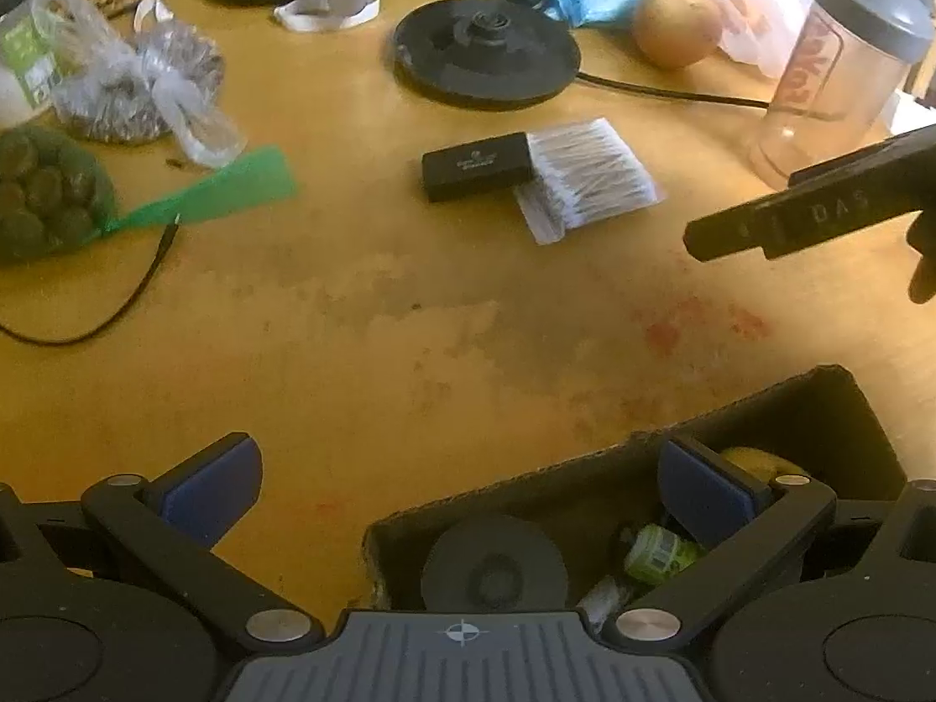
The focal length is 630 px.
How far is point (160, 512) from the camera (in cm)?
8.9
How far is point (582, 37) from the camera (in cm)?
41.4
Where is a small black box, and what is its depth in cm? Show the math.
Position in the image: (488, 163)
Endpoints: (422, 179), (530, 155)
Size in the image = √((530 - 422)² + (179 - 155)²) = 111 px
Physical size ≈ 5.9 cm
Distance from the camera = focal length · physical size / size in the image = 630 · 5.9 / 111 = 33.5 cm
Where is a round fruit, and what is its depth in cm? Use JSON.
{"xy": [678, 23], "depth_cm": 36.7}
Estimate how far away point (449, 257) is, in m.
0.320
